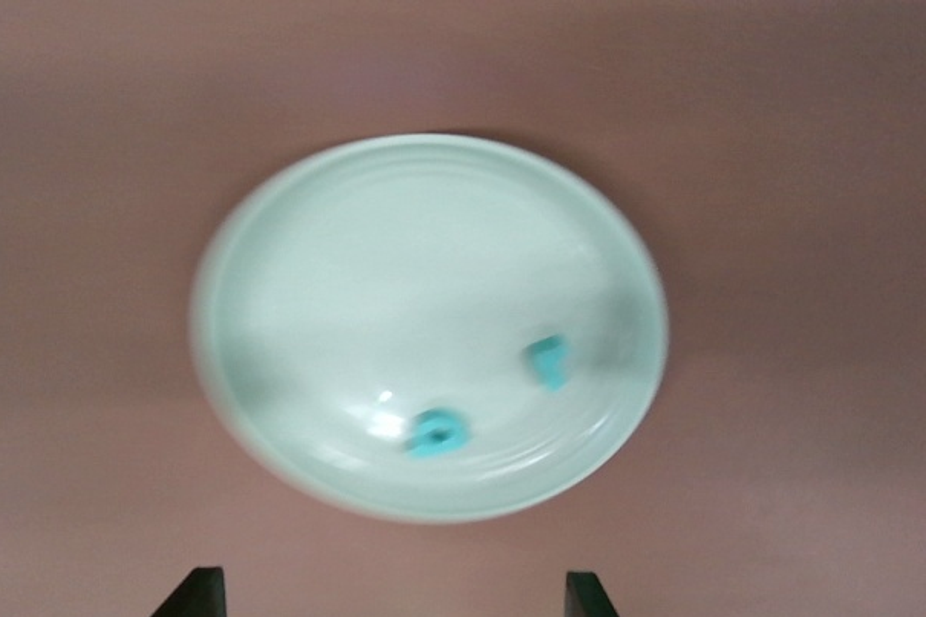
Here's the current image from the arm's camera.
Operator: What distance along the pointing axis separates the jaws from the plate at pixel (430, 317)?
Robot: 115 mm.
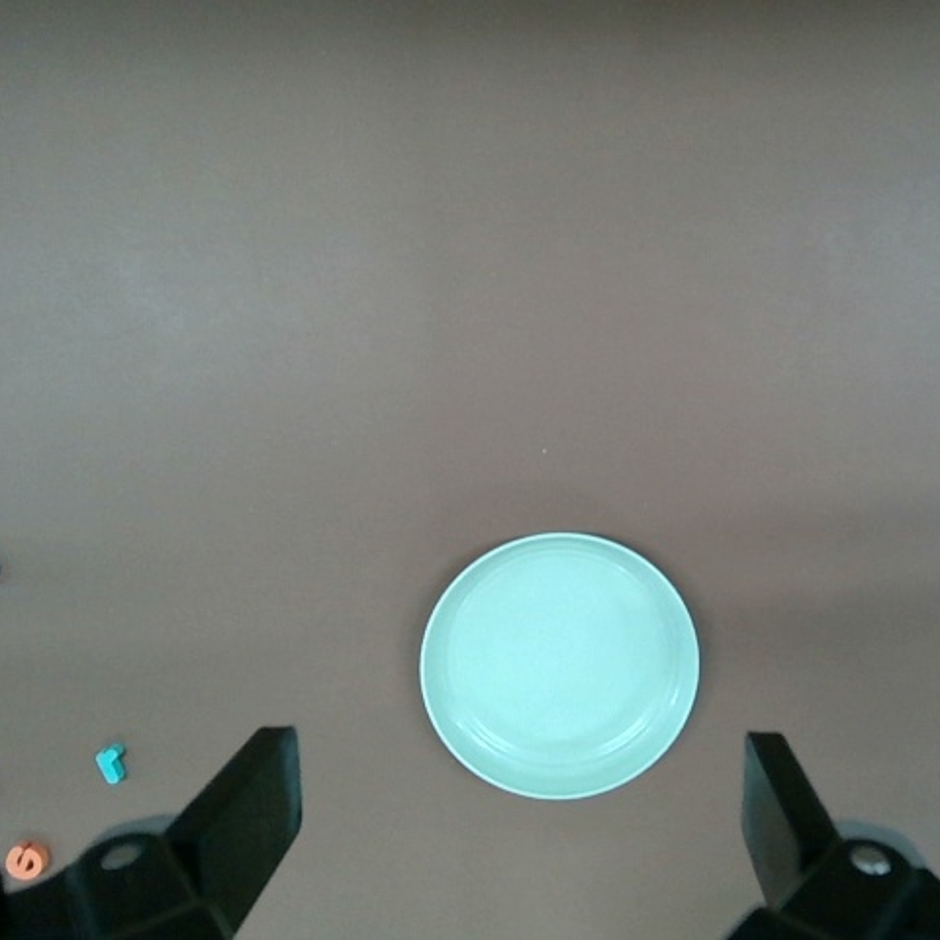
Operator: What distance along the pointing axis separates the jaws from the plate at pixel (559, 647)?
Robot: 383 mm.
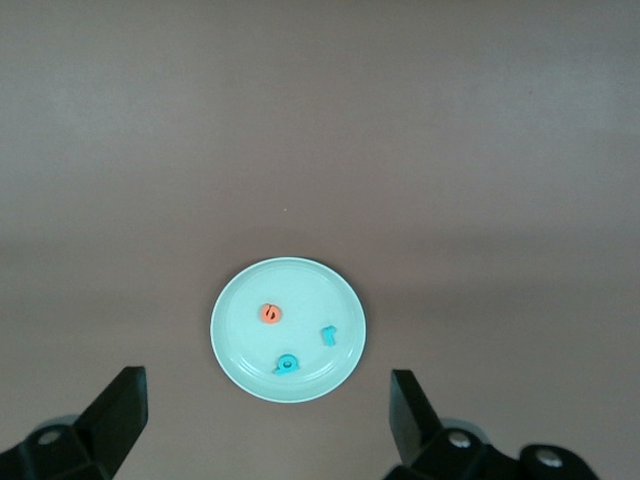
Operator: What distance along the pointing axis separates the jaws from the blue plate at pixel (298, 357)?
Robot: 377 mm.
